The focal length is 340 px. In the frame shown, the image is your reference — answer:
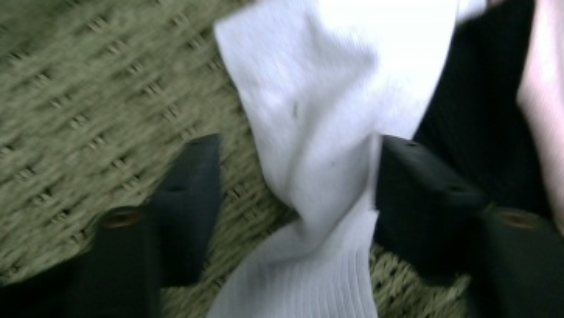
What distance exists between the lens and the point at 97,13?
124 millimetres

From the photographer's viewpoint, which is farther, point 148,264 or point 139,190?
point 139,190

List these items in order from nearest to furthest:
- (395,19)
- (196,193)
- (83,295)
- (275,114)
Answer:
(83,295) < (196,193) < (395,19) < (275,114)

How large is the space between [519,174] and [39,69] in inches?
7.32

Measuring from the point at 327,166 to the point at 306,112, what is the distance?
0.029 metres

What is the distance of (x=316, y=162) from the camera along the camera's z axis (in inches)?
3.63

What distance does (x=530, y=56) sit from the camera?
0.367 ft

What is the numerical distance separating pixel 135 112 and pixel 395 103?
0.304 ft

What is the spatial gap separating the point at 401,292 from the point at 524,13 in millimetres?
116

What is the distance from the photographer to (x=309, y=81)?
11.3cm

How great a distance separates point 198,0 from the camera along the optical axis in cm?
13.0

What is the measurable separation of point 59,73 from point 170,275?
0.091 meters

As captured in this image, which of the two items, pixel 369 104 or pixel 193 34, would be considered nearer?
pixel 369 104

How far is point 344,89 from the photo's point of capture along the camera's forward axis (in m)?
0.105

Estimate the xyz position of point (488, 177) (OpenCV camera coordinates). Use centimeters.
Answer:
(8.4, 0.8, 13.7)

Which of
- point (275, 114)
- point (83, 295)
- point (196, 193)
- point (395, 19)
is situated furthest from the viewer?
point (275, 114)

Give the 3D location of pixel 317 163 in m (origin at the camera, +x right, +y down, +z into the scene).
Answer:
(0.010, 0.001, 0.092)

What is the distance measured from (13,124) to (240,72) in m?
0.084

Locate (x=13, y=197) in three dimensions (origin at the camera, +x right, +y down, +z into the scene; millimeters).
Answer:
(-97, 14, 119)

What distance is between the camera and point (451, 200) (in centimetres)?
7.1

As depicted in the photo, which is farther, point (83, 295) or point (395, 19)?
point (395, 19)

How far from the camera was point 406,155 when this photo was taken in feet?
0.282

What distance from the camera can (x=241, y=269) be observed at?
0.395 feet
